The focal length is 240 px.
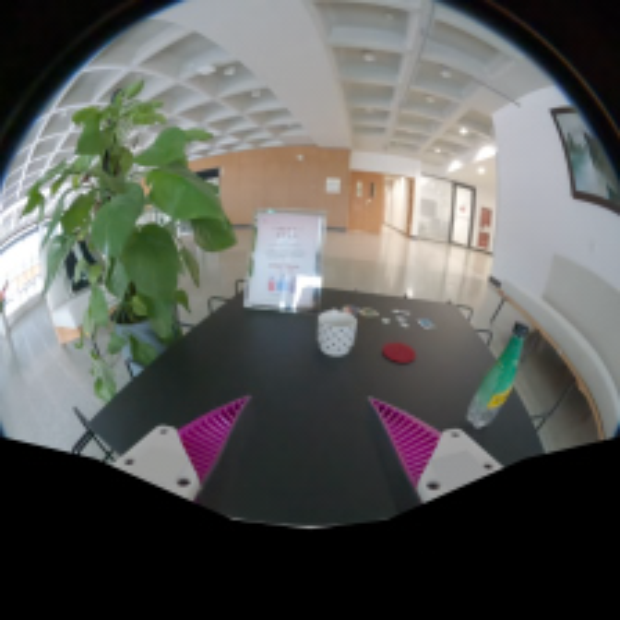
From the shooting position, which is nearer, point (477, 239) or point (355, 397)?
point (355, 397)

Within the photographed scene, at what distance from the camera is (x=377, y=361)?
1.794 ft

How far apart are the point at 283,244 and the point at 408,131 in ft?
20.473

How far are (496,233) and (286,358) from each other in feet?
12.710

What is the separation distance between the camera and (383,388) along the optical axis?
457 mm

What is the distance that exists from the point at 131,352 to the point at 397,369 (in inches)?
29.52

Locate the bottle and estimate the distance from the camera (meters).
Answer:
[499,377], 0.290 meters

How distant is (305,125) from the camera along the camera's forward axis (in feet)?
14.506

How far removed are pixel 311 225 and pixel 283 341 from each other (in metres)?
0.383

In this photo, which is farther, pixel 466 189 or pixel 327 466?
pixel 466 189

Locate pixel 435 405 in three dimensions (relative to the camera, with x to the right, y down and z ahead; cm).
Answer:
(24.7, 18.9, 40.3)

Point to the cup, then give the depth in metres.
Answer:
[336,333], 0.528 metres

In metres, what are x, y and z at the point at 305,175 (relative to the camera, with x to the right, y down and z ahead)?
(-0.130, -3.950, 6.401)

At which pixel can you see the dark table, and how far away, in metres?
[278,416], 0.379 metres

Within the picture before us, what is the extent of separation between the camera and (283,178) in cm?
651.8

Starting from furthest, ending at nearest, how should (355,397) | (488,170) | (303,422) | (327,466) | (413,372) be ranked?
(488,170)
(413,372)
(355,397)
(303,422)
(327,466)

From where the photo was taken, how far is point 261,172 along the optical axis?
6.561 meters

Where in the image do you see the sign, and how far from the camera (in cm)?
(286,258), 76.2 cm

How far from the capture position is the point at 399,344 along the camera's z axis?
2.004ft

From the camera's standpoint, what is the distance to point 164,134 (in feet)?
1.435

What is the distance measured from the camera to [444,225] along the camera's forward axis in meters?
5.842
